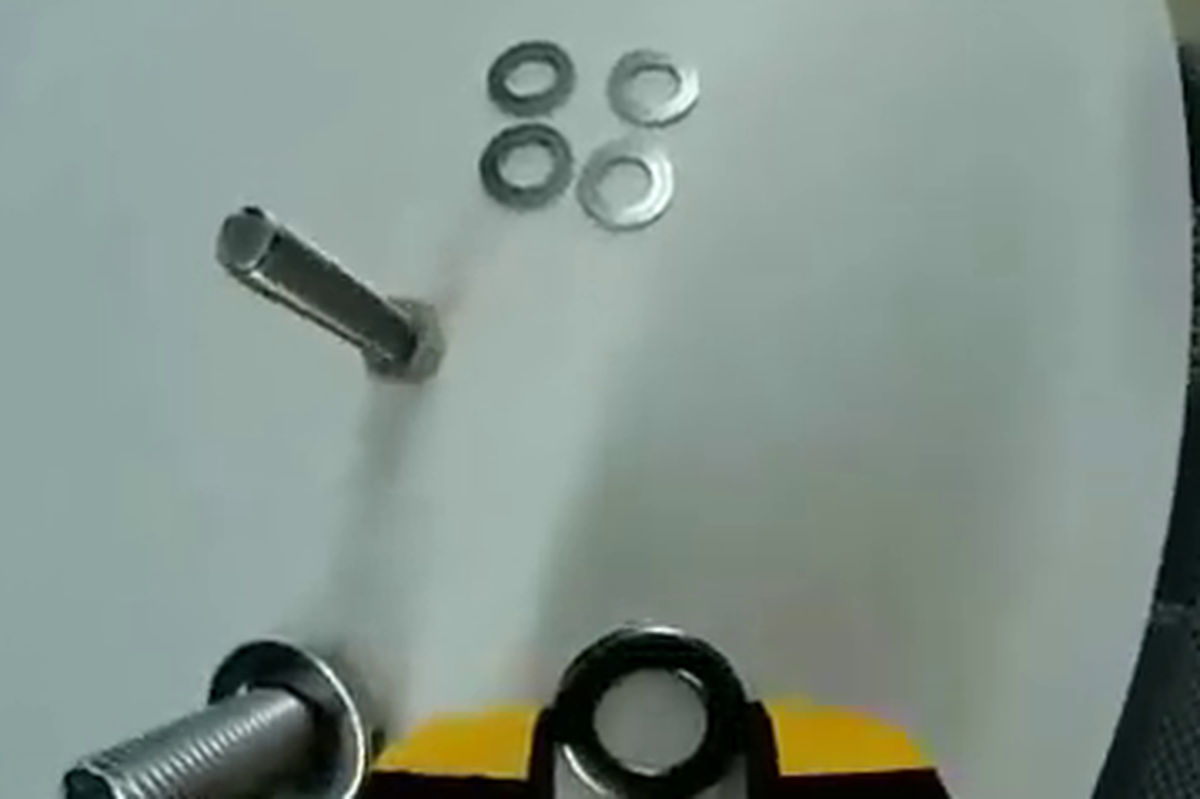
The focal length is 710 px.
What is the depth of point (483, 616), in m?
0.13
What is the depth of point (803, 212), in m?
0.14
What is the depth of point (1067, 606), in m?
0.12
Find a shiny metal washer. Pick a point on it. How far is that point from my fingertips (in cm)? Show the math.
Where the fingertips would meet: pixel (620, 666), depth ≈ 12.4 cm
Shiny metal washer: pixel (633, 152), depth ≈ 13.8 cm
Forward = object depth − fingertip depth = 13.8 − 12.4 = 1.4 cm
Right of the fingertips ≈ 0.2 cm
Down from the fingertips ≈ -10.0 cm
Total distance = √(forward² + right² + down²) = √(1.4² + 0.2² + (-10.0)²) = 10.1 cm
